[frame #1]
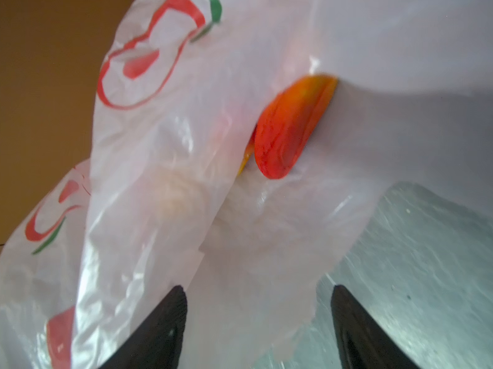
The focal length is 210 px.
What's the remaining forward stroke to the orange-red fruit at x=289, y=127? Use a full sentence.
In the pointing direction, the distance still to close between the jaws and the orange-red fruit at x=289, y=127 is 10.1 cm.
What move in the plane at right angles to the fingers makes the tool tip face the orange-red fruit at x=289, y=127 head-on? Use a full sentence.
Getting the TCP in line with the orange-red fruit at x=289, y=127 takes 2.4 cm right and 4.7 cm up.
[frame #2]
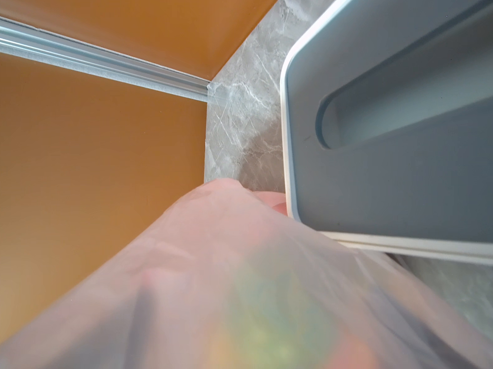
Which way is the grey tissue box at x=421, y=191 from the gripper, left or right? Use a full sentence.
To reach the grey tissue box at x=421, y=191, the hand has to go right.
